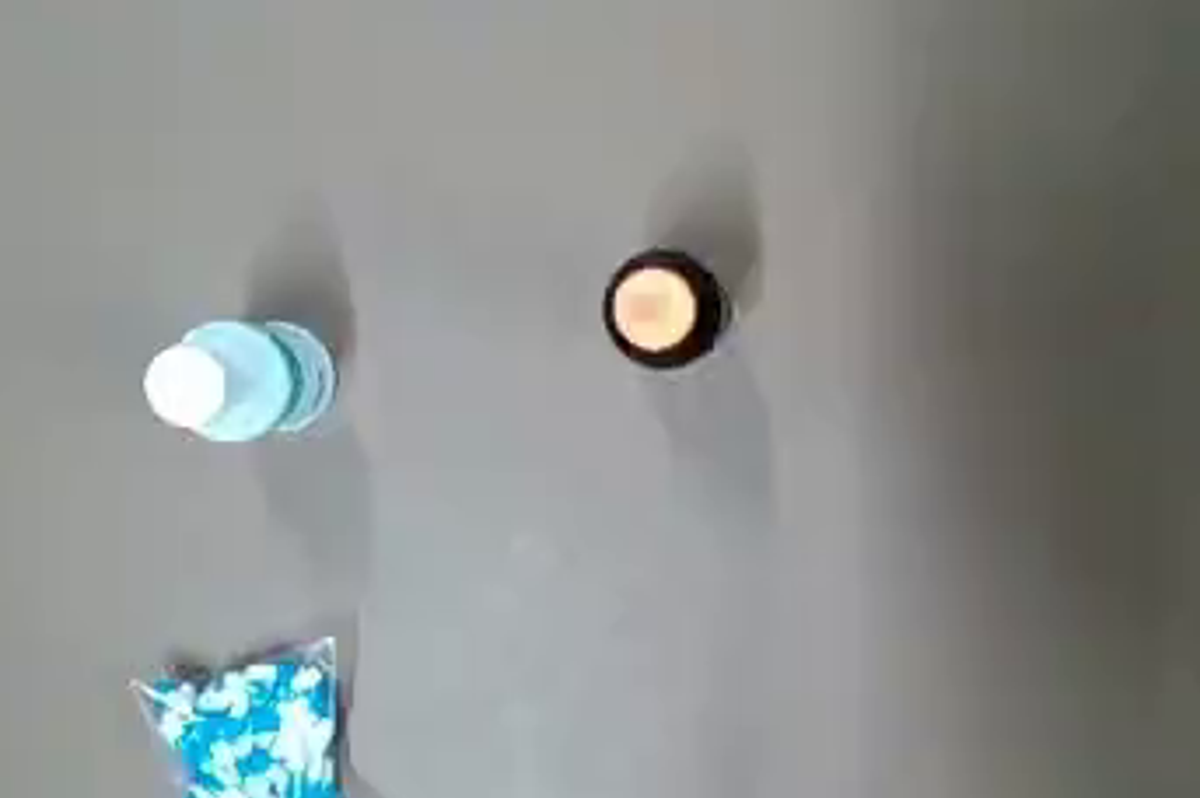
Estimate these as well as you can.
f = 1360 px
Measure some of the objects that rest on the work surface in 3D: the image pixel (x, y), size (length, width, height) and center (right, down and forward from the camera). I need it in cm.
1. black cylindrical bottle: [662, 309]; [4.2, 4.0, 9.4]; [2.7, -3.4, 53.1] cm
2. small white bottle: [225, 379]; [4.3, 3.8, 9.6]; [-13.5, -0.7, 55.2] cm

